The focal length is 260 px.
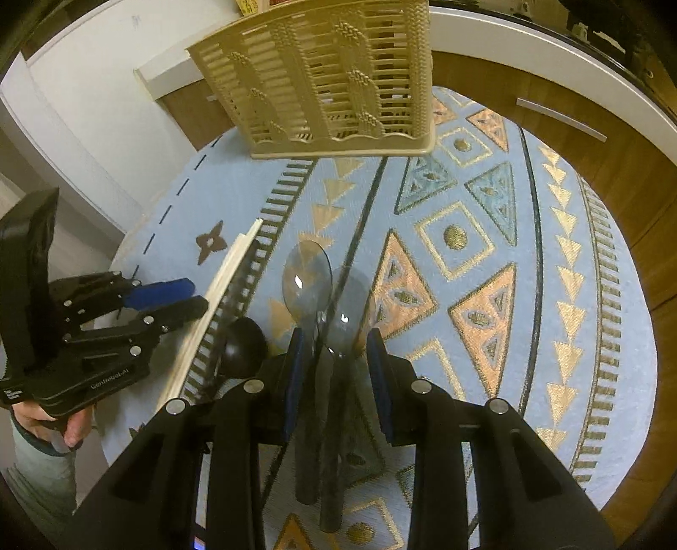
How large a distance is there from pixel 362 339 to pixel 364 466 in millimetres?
77

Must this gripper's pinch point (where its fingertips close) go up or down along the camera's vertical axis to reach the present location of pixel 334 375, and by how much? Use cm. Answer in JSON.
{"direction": "down", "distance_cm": 2.2}

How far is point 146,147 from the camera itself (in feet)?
1.241

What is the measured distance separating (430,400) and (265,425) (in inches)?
1.99

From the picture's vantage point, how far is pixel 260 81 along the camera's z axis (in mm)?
154

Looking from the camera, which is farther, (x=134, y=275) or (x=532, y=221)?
(x=134, y=275)

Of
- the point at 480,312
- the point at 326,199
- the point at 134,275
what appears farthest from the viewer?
the point at 134,275

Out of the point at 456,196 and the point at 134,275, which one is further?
the point at 134,275

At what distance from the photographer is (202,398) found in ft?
0.509

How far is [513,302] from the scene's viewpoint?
13.6 centimetres

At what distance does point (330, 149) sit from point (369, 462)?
240mm

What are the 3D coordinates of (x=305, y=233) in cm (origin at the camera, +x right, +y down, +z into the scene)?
(-2.3, -3.1, 19.1)

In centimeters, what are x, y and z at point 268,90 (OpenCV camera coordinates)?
(-5.4, -14.6, 16.2)

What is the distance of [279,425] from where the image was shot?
0.216 ft

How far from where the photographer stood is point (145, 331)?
123mm

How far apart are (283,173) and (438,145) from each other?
0.145 meters

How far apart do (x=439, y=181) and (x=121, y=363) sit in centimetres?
24.4

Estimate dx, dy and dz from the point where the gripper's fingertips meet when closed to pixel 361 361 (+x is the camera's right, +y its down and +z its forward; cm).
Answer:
(1.3, 1.3, 1.6)

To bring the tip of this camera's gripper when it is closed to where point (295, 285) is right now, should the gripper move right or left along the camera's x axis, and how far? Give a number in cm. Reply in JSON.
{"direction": "left", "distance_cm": 2.8}

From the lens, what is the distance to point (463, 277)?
0.151 m

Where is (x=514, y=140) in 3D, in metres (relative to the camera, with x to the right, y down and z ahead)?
(0.172, -0.131, 0.184)

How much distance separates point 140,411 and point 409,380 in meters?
0.231

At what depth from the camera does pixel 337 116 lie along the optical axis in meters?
0.179

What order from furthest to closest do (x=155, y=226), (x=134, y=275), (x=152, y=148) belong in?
(x=152, y=148)
(x=155, y=226)
(x=134, y=275)

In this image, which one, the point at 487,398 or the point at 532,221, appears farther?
the point at 532,221

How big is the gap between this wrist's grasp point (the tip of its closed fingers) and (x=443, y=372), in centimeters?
6.2

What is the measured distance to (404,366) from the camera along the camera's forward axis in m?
0.092
